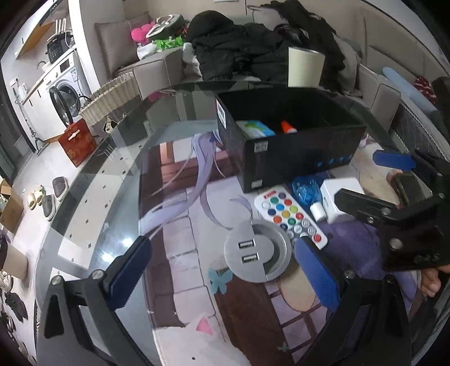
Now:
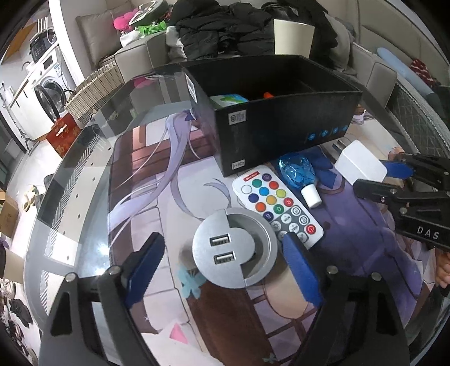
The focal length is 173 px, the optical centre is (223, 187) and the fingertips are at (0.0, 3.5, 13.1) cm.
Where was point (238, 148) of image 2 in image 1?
[259, 171]
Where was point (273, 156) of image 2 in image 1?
[288, 178]
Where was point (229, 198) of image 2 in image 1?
[251, 211]
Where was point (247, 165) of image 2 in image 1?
[265, 184]
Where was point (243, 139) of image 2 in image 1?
[264, 164]
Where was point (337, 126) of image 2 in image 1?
[343, 155]
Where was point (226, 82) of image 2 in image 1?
[251, 110]
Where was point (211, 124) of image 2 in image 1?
[239, 151]
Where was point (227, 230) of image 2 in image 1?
[252, 236]
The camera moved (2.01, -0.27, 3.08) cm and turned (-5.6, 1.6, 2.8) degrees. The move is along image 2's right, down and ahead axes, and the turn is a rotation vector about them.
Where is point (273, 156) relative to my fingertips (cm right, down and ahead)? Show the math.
In image 1: (288, 178)
Lens distortion: small
Corrected for the turn = (288, 178) rotated by (5.6, -1.6, -2.8) degrees = (282, 158)
Parallax in x = 282 − 273 = 9 px, too small to triangulate
Depth by eye ≈ 16.2 cm
Right of the camera ≈ 4.8 cm
Down from the camera ≈ -3.0 cm
From the fingertips = (right, down, depth) − fingertips = (4.8, -3.0, 16.2) − (0.0, 3.5, 13.1) = (4.8, -6.5, 3.1) cm
Between the fingers? no
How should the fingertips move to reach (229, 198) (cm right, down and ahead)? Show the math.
In image 1: (251, 211)
Lens distortion: small
Corrected for the turn = (251, 211) rotated by (5.6, -1.6, -2.8) degrees = (247, 193)
Parallax in x = 247 − 229 = 18 px
Pixels from centre = 247 − 223 = 24 px
Depth = (focal length × move right − pixels from centre × move ahead) ÷ parallax = (173 × 2.01 − 24 × 3.08) ÷ 18 = (347.73 − 73.92) ÷ 18 = 273.81 ÷ 18 = 15.2 cm
Right of the camera = (x − centre x) × depth ÷ focal length = (229 − 223) × 15.2 ÷ 173 = 0.5 cm
Down from the camera = (y − centre y) × depth ÷ focal length = (198 − 187) × 15.2 ÷ 173 = 1.0 cm
From the fingertips = (right, down, depth) − fingertips = (0.5, 1.0, 15.2) − (0.0, 3.5, 13.1) = (0.5, -2.5, 2.1) cm
Between the fingers? no
